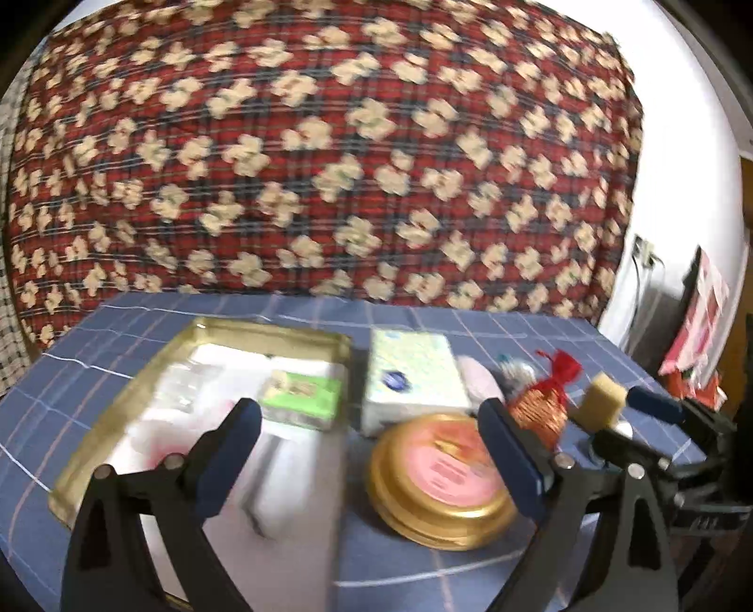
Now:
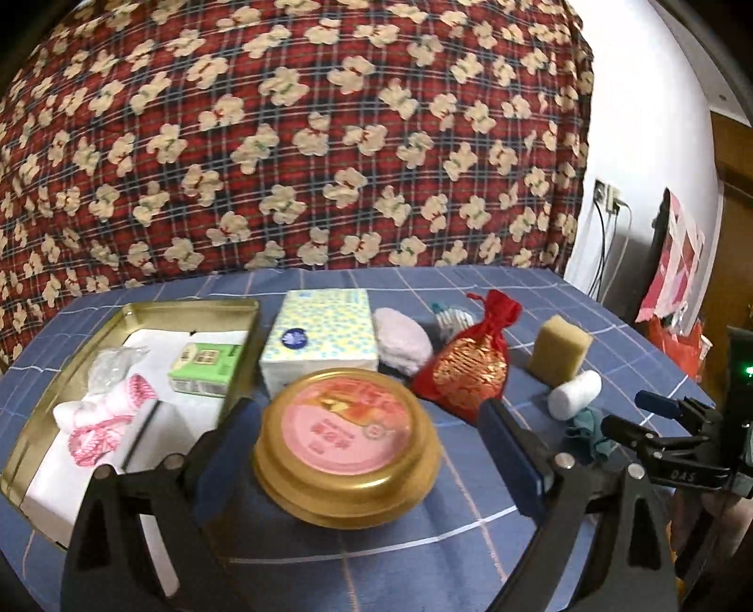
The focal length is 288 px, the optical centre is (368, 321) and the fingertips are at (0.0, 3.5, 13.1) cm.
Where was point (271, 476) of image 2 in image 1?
[392, 505]
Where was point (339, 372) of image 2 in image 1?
[442, 417]
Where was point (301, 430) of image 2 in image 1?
[423, 468]
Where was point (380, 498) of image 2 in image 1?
[482, 526]
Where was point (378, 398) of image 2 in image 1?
[478, 442]
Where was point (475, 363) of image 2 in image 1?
[543, 412]
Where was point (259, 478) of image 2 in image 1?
[378, 507]
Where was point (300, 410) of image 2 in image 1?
[419, 450]
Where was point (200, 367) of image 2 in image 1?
[298, 399]
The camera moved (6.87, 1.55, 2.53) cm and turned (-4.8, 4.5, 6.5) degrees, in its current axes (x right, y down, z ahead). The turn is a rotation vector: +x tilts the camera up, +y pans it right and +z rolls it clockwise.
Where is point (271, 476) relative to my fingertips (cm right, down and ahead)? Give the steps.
Same point in image 1: (392, 505)
Lens distortion: too large to triangulate
Depth by eye ≈ 13.3 cm
Right of the camera ≈ -5.2 cm
Down from the camera ≈ 8.3 cm
Offset = (right, down, depth) − fingertips = (-5.2, 8.3, 13.3) − (0.0, 3.5, 13.1) = (-5.2, 4.8, 0.2) cm
If I closed now, would that point be between the fingertips? no
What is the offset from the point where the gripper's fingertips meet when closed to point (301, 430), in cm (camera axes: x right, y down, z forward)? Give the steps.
Same point in image 1: (423, 468)
Lens distortion: too large to triangulate
Depth by eye ≈ 15.1 cm
Right of the camera ≈ -3.7 cm
Down from the camera ≈ 6.1 cm
Offset = (right, down, depth) − fingertips = (-3.7, 6.1, 15.1) − (0.0, 3.5, 13.1) = (-3.7, 2.6, 2.0) cm
If I closed now, would that point be between the fingertips? no
